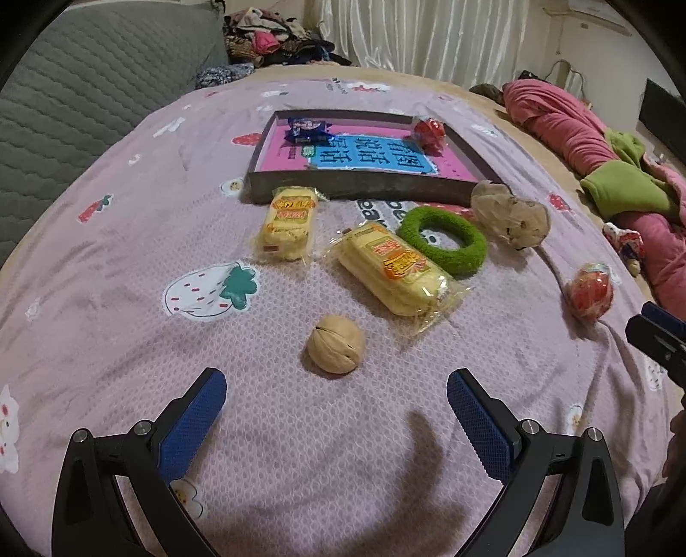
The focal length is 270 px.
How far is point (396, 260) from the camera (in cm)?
16.6
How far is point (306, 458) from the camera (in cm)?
11.4
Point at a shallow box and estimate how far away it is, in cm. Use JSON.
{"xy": [356, 189], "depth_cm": 25.7}
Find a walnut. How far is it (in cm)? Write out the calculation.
Position in the image: (335, 350)
Endpoints: (324, 371), (350, 319)
Size in pixels = √((350 − 324)² + (371 − 319)²) = 58 px
True size ≈ 3.3 cm
Distance = focal length × true size ÷ size in pixels = 270 × 3.3 ÷ 58 = 15.4 cm
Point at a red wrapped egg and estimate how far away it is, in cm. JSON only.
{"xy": [429, 131], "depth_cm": 31.9}
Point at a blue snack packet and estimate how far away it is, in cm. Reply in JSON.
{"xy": [307, 129], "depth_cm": 32.1}
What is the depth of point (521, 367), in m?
0.145
